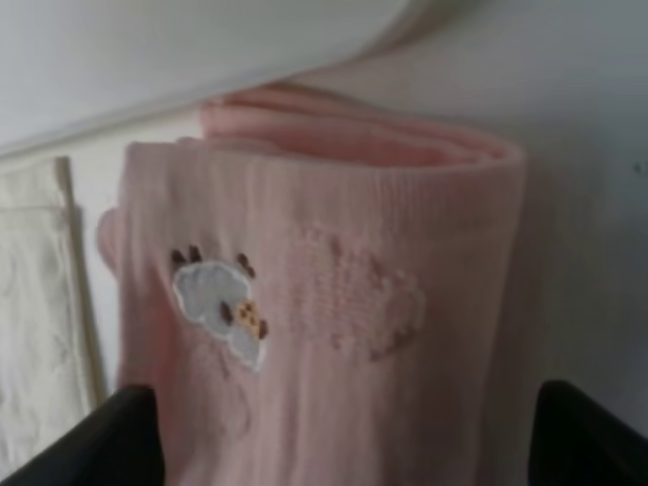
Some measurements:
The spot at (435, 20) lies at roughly 0.16 m from the camera.
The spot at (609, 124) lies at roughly 0.14 m from the camera.
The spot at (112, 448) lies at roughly 0.09 m from the camera.
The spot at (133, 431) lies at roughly 0.10 m from the camera.
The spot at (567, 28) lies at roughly 0.14 m from the camera.
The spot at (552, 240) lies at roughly 0.15 m from the camera.
